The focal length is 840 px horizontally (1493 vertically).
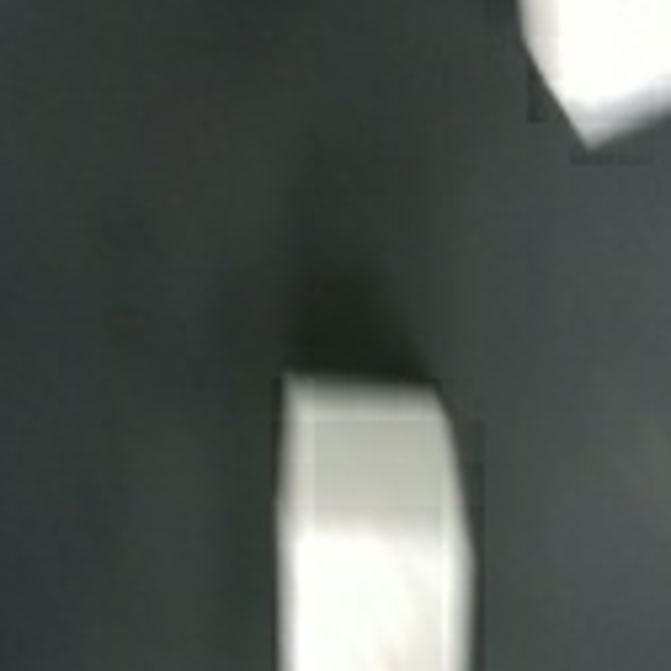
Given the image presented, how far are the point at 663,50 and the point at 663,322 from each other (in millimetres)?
45

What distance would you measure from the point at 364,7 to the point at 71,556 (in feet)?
0.289

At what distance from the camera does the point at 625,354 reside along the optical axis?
6.62 inches

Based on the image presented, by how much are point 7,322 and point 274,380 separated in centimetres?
5.3

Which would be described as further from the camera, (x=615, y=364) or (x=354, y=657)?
(x=615, y=364)

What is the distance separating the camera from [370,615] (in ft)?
0.470

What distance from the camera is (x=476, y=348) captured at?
6.60 inches

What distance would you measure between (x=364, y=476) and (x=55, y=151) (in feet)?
0.224

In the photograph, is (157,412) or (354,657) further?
(157,412)

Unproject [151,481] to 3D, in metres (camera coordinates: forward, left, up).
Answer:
(0.173, 0.038, -0.017)

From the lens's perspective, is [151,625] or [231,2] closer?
[231,2]

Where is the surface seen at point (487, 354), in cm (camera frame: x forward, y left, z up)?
(16.8, -3.0, -0.2)

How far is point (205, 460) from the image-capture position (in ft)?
0.565

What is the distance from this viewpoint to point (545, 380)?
0.169 m

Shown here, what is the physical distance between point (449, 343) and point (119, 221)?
0.066 meters

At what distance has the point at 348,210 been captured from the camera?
0.162m

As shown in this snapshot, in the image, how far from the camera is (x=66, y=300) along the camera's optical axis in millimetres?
166

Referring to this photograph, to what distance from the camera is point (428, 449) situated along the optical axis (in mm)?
155

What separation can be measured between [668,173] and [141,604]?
0.384ft

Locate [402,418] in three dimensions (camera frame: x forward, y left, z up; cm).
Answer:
(16.2, -1.3, -0.9)

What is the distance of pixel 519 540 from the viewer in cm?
17.5
